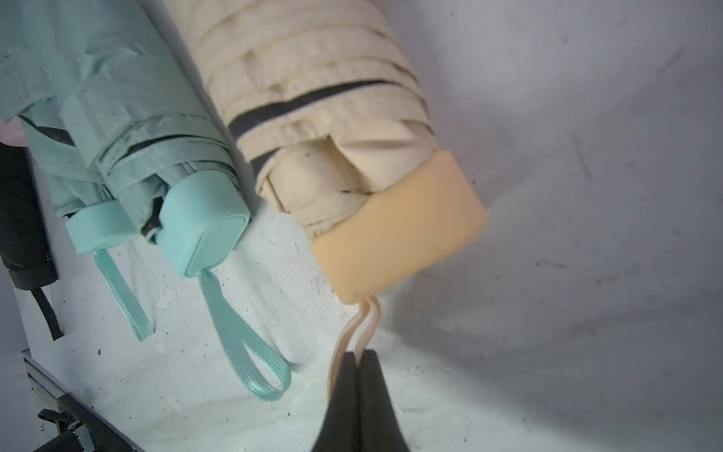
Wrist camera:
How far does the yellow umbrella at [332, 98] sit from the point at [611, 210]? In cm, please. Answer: 8.3 centimeters
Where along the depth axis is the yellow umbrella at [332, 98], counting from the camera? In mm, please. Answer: 65 millimeters
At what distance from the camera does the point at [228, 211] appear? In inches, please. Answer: 4.3 inches
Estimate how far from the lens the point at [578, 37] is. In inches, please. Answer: 2.7 inches
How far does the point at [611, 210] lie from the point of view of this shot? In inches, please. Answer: 2.8 inches
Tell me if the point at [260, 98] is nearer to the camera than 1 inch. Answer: No
